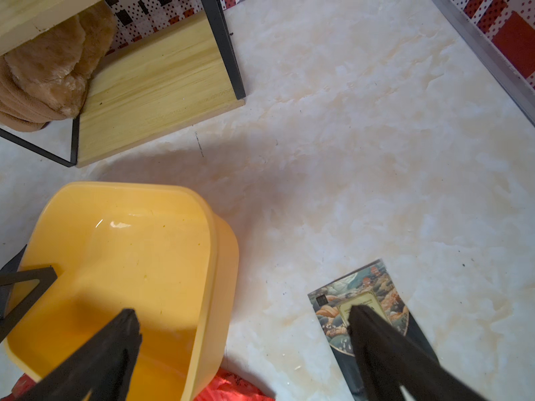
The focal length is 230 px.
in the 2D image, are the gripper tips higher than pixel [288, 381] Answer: yes
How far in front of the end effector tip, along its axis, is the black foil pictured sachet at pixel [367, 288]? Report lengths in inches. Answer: 4
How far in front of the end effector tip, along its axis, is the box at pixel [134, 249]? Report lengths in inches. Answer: 6
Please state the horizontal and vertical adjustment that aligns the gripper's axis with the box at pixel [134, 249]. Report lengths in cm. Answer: left 14, down 9
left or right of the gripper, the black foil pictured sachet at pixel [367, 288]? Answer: right
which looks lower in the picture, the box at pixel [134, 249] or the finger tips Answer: the finger tips
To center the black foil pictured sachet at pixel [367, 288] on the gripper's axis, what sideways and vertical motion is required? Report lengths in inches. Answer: right 5, down 3
